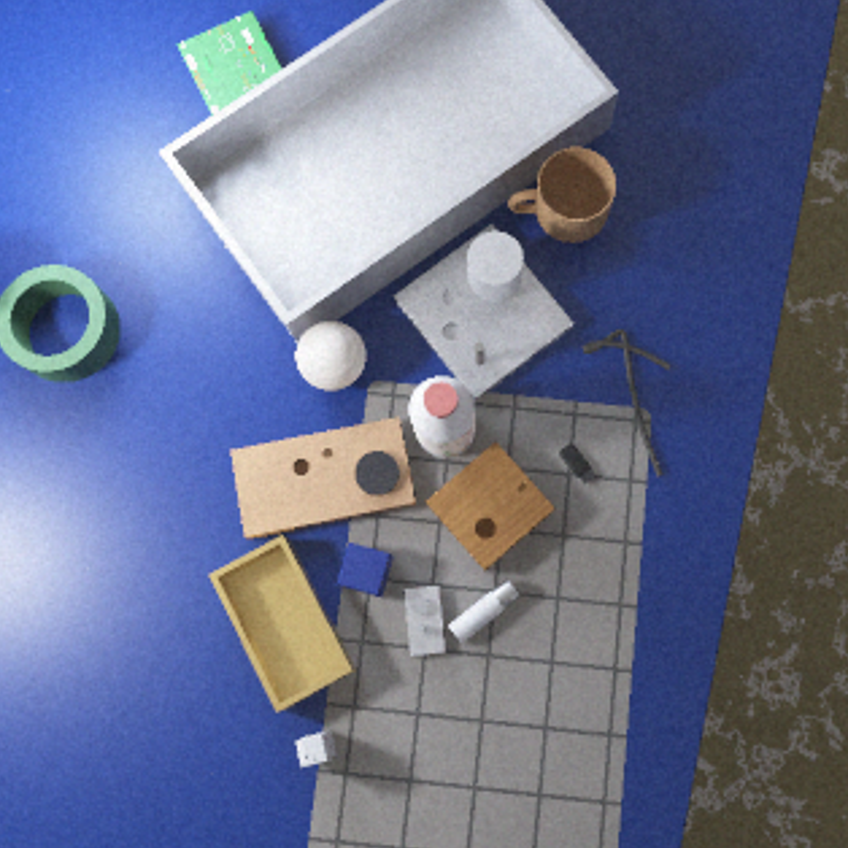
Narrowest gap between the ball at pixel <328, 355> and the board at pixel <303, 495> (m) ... 0.04 metres
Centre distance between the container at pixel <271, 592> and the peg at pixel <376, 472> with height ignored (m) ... 0.16 metres
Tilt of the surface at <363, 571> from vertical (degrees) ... 89°
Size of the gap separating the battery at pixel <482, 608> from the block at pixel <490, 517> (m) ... 0.02 metres
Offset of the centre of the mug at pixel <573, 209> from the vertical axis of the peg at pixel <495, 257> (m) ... 0.11 metres
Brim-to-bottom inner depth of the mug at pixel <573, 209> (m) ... 0.06 metres
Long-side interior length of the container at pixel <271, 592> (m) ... 0.13 metres
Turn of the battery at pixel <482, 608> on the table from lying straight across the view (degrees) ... 38°
